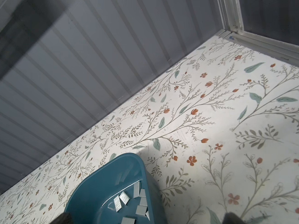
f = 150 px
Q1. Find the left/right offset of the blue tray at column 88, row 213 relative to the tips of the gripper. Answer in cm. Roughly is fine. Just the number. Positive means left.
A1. 11

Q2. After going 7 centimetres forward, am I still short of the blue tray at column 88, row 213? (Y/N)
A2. Y

